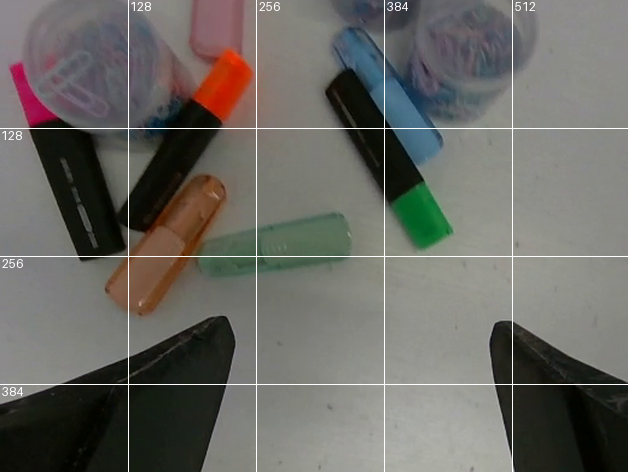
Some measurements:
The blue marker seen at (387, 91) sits 16.1 cm from the gripper's fingertips.
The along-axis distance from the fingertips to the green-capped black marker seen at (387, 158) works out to 12.9 cm.
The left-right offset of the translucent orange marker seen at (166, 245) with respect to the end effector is 10.7 cm left.
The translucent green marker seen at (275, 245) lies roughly 12.3 cm from the fingertips.
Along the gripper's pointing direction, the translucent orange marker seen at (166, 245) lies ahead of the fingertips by 8.9 cm.
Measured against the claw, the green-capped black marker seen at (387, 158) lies right.
